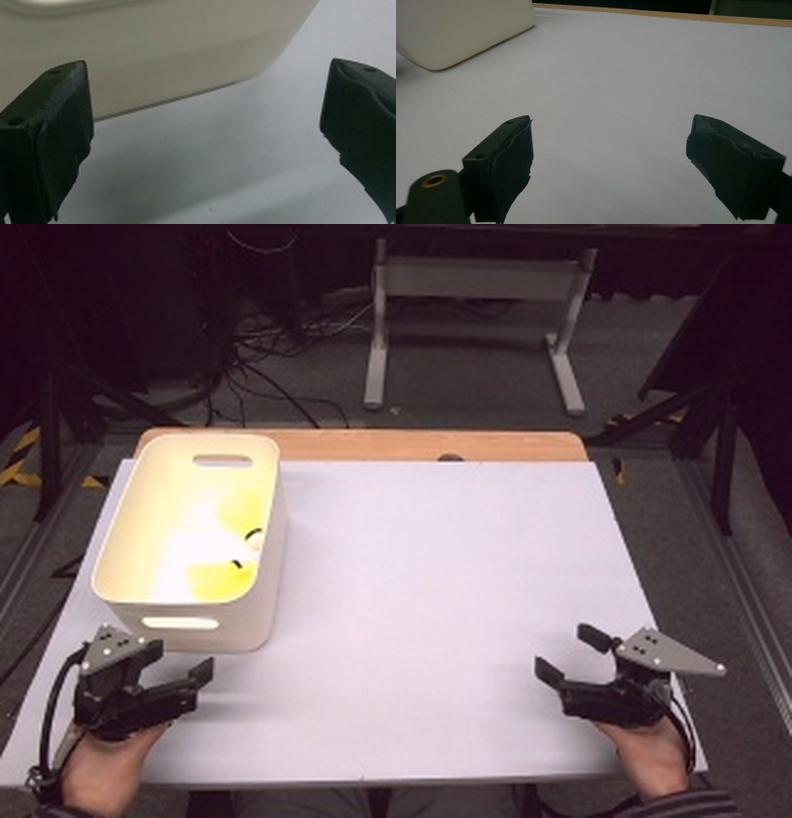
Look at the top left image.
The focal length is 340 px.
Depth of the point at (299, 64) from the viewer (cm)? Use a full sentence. In camera coordinates, the point at (299, 64) has a depth of 19.7 centimetres.
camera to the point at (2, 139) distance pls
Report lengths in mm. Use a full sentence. The distance from the camera to the point at (2, 139) is 68 millimetres.
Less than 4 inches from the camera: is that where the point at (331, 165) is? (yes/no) no
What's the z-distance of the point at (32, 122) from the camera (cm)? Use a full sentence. From the lens, the point at (32, 122) is about 6.8 centimetres away.
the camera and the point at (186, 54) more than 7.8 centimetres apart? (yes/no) yes
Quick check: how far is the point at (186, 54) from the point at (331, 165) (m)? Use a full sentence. Taking depth into account, the point at (186, 54) and the point at (331, 165) are 0.094 metres apart.
